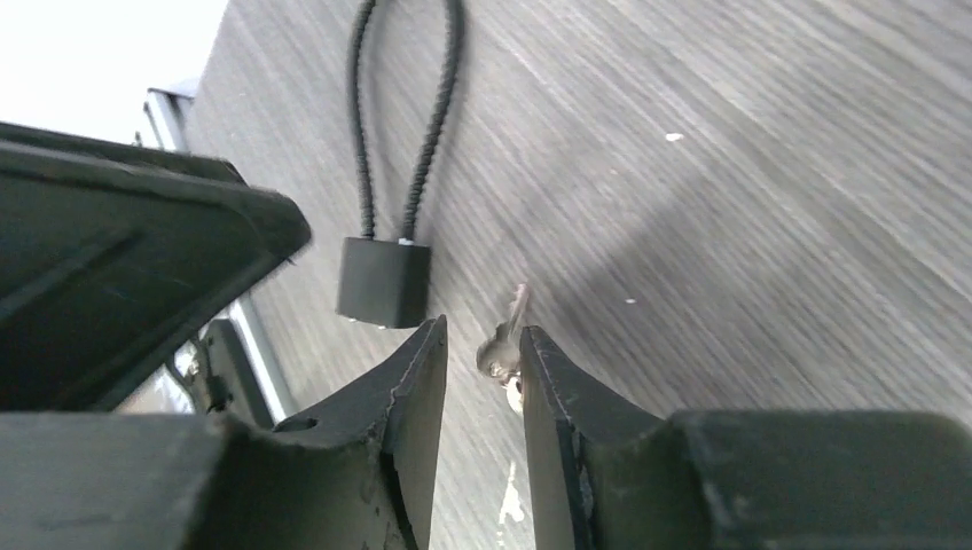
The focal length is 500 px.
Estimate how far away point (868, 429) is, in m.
0.034
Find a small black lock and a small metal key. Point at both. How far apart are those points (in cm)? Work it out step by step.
Small black lock: pixel (386, 268), depth ~ 18.1 cm
Small metal key: pixel (498, 354), depth ~ 17.0 cm
Gap in the image plane ~ 5.0 cm
Depth gap = 18.1 - 17.0 = 1.1 cm
Straight-line distance = sqrt(gap in the image plane**2 + depth gap**2) = sqrt(5.0**2 + 1.1**2) = 5.1 cm
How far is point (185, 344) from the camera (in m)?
0.114
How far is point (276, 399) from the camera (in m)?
0.269
